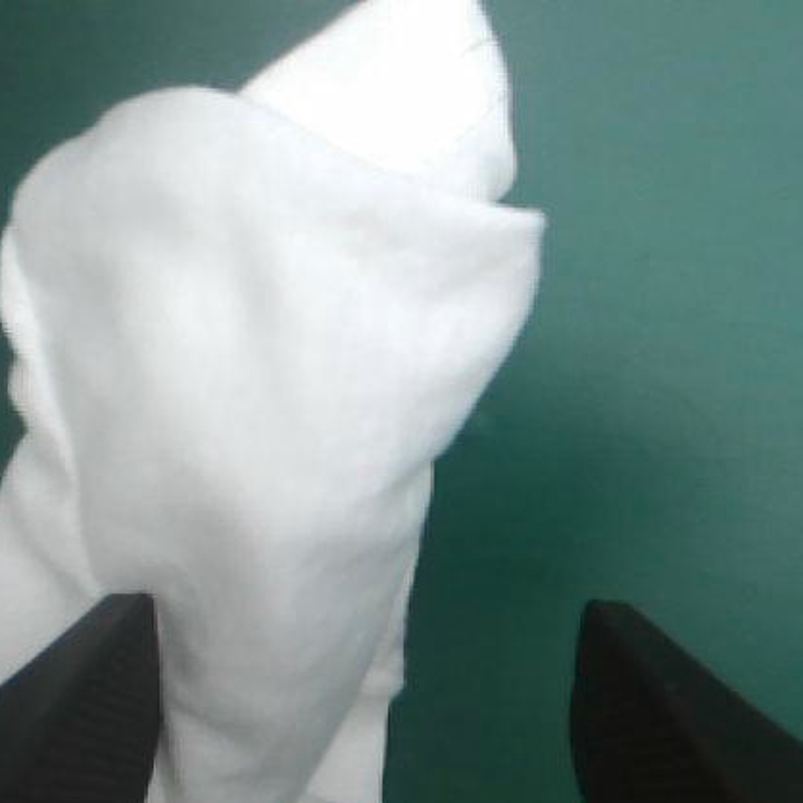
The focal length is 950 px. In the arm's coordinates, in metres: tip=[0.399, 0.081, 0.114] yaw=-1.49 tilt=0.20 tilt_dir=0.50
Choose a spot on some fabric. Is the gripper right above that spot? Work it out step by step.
Fabric: at (269, 283)
Where the gripper would land: (365, 666)
Error right in the picture ≈ -0.011 m
Error up in the picture ≈ 0.049 m
Picture right, in the arm's axes = (cos(yaw), sin(yaw)) = (cos(-1.49), sin(-1.49)) = (0.081, -0.997)
Picture up, in the arm's axes = (-sin(yaw), cos(yaw)) = (0.997, 0.081)
Move = error right × picture right + error up × picture up = -0.011 × (0.081, -0.997) + 0.049 × (0.997, 0.081) = (0.048, 0.015) m
New position = tip + move = (0.399, 0.081) + (0.048, 0.015) = (0.447, 0.096) m
Distance to move = √(0.048² + 0.015²) = 0.050 m
Lined up (within 0.02 m)? 0.050 ≥ 0.02, so no
